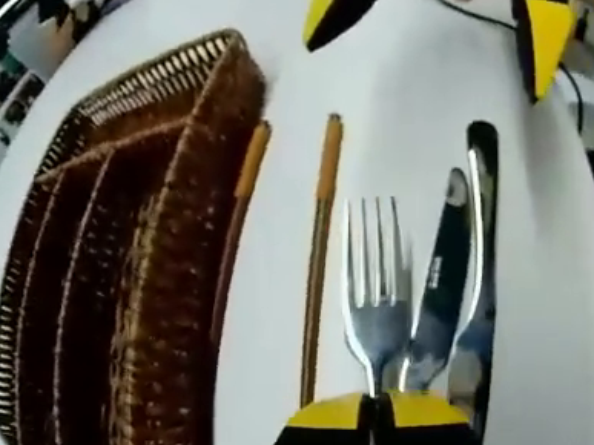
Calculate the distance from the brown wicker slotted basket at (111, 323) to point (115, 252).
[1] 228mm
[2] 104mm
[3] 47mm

3

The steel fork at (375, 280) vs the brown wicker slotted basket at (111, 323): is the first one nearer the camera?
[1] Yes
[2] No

1

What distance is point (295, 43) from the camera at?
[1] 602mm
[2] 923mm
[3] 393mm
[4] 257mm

4

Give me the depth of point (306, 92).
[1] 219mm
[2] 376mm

1

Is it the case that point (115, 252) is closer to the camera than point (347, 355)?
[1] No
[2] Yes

1

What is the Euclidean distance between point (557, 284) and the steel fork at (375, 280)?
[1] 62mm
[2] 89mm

2

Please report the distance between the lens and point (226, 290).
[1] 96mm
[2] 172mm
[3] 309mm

2

